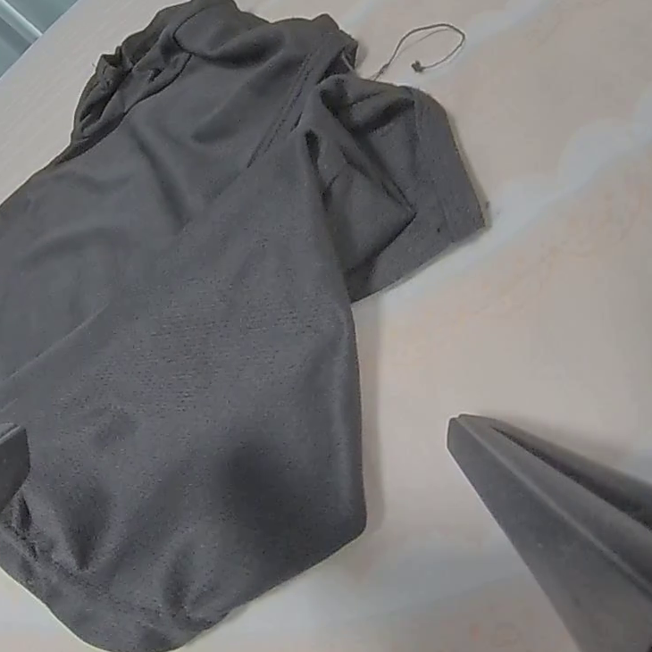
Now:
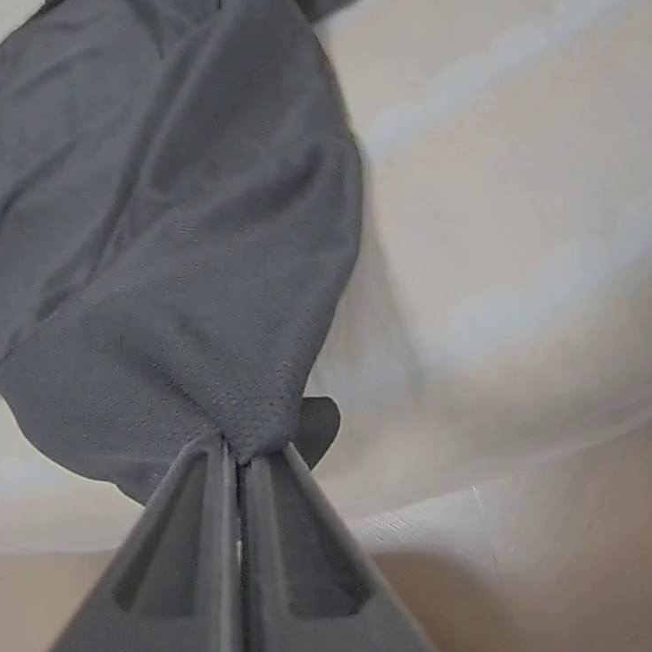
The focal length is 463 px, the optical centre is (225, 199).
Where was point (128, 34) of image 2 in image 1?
[148, 222]
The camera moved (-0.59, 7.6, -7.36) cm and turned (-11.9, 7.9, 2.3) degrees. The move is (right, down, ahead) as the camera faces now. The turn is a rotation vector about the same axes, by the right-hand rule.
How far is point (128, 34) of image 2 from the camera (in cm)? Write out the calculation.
In image 1: (148, 222)
Lens distortion: too large to triangulate
Depth ≈ 29.5 cm
